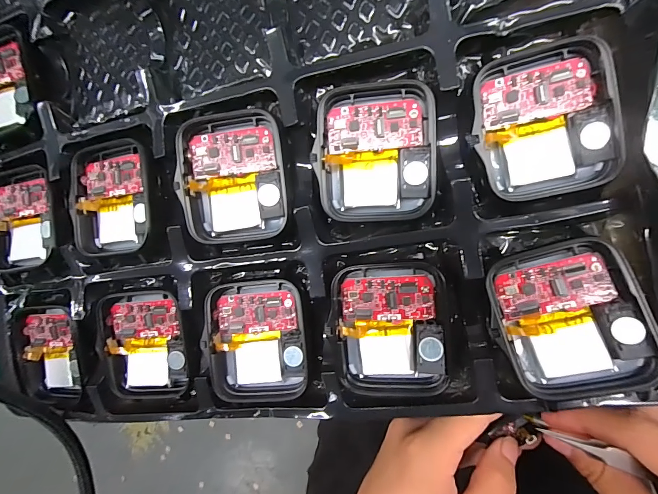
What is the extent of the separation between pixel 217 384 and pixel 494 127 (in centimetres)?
12.7

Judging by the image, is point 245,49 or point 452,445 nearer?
point 245,49

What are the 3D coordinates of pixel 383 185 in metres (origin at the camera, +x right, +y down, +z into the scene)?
(0.018, -0.020, 0.110)

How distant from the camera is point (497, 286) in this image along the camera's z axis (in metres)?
0.106

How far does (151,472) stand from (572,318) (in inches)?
47.84

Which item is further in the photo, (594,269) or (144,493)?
(144,493)

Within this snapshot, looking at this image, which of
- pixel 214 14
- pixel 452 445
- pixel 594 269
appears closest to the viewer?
pixel 594 269

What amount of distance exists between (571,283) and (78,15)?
0.687 feet

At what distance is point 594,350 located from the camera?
0.096 meters

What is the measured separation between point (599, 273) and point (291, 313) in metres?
0.096

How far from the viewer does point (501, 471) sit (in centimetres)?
19.3

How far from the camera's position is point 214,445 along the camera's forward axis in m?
0.928

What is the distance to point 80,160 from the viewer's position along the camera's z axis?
0.434 ft

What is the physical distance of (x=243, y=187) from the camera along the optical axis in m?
0.116

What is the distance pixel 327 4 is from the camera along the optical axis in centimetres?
11.2

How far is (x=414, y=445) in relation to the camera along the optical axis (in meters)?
0.189

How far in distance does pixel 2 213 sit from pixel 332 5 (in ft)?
0.520

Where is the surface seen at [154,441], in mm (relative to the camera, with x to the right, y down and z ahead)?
(-489, 544, 942)

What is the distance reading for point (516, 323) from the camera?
0.105 m

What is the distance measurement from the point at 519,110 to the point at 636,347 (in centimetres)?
7.4

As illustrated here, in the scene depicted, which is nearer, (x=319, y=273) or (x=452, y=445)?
(x=319, y=273)

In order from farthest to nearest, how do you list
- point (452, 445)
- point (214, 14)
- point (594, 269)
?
point (452, 445) → point (214, 14) → point (594, 269)

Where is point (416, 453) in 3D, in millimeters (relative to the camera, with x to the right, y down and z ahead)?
(49, 115, 187)
